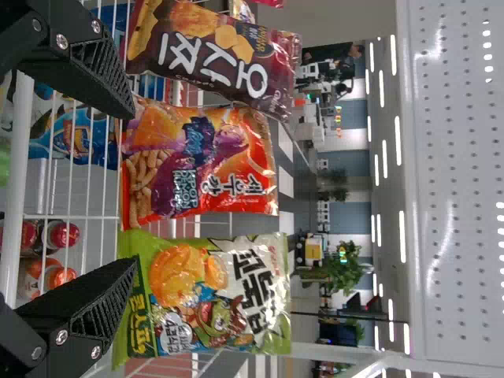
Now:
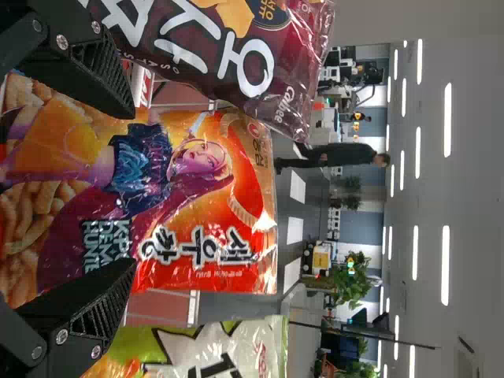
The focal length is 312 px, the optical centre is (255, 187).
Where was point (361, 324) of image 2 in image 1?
[355, 307]
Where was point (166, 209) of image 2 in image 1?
[214, 164]
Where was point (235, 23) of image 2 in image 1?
[243, 55]
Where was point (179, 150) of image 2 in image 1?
[218, 130]
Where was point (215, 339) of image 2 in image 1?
[244, 242]
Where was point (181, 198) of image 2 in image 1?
[221, 158]
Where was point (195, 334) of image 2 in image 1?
[233, 239]
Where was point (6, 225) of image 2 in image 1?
[131, 175]
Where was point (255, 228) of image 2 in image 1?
[263, 175]
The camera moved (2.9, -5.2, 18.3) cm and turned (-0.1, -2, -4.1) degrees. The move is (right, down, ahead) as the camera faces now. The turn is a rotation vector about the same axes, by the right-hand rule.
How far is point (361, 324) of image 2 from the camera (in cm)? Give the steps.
Same point in image 1: (355, 307)
Lens distortion: small
With the camera's turn undone = (355, 307) rotated by (0.1, 2, 4.1) degrees = (358, 315)
Parallax in y = 315 − 324 = -9 px, too small to triangulate
Estimated depth ≈ 564.5 cm
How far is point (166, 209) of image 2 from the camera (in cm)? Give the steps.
Same point in image 1: (214, 164)
Lens distortion: small
With the camera's turn undone = (214, 164) rotated by (0.1, 2, 4.1) degrees = (227, 161)
Parallax in x = 227 − 166 = 61 px
Pixels from centre = 227 − 255 = -28 px
Depth = (focal length × move right − pixels from centre × move ahead) / parallax = (312 × 2.9 − (-28) × 18.3) / 61 = (904.8 − (-512.4)) / 61 = 1417.2 / 61 = 23.2 cm
